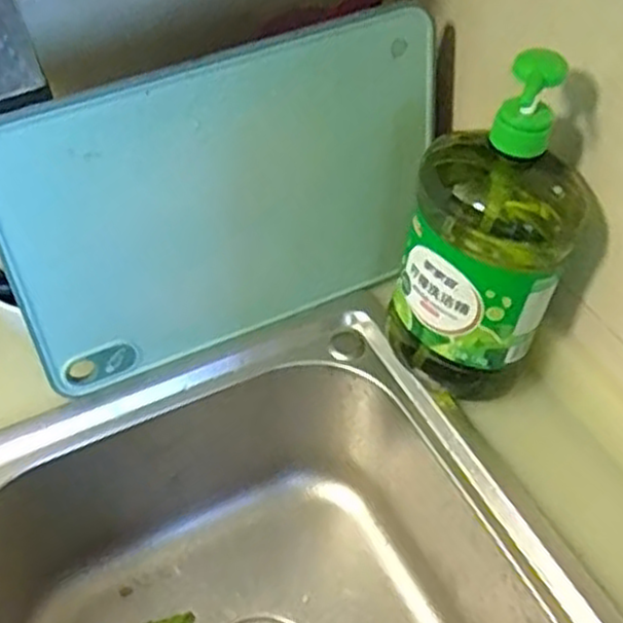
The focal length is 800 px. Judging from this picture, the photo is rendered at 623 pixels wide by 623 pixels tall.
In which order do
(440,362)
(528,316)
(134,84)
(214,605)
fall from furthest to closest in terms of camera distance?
(214,605) > (440,362) > (528,316) > (134,84)

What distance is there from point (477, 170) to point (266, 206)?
0.592ft

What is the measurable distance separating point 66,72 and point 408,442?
1.354 ft

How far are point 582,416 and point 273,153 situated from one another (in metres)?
0.313

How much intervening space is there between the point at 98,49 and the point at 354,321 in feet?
1.009

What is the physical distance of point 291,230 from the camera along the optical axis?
0.677m

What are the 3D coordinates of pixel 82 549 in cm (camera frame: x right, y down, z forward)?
(-20.7, 21.5, 72.1)

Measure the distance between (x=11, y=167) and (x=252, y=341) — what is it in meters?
0.259

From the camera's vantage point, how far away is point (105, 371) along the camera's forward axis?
2.130 ft

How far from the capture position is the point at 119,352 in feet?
2.106

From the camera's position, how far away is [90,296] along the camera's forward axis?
0.635 m

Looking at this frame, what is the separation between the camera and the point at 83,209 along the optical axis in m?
0.576

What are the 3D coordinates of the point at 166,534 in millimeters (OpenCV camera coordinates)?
(-136, 208, 749)

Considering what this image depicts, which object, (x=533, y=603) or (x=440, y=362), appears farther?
(x=440, y=362)

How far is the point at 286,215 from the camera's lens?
0.665 m

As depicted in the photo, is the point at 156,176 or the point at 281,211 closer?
the point at 156,176

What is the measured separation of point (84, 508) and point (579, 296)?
1.445 ft

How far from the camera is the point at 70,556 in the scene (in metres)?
0.715

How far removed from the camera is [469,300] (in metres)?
0.573

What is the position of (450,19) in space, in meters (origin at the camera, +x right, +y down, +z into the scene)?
(0.108, -0.228, 0.629)

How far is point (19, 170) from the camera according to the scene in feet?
1.717

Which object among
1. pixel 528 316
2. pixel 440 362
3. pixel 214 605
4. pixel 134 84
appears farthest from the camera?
pixel 214 605
